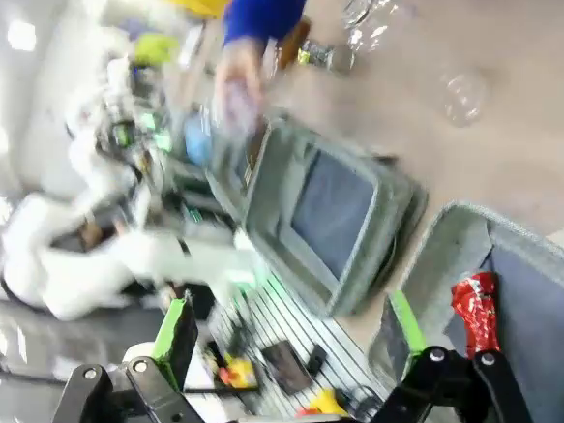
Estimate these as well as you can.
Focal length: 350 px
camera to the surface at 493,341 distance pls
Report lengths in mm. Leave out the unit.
291
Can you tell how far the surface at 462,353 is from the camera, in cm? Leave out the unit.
34.9
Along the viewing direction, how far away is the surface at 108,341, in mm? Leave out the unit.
3696
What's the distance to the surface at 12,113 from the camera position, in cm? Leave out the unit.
362.7
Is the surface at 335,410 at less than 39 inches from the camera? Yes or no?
Yes.
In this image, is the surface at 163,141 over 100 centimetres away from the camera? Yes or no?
Yes.
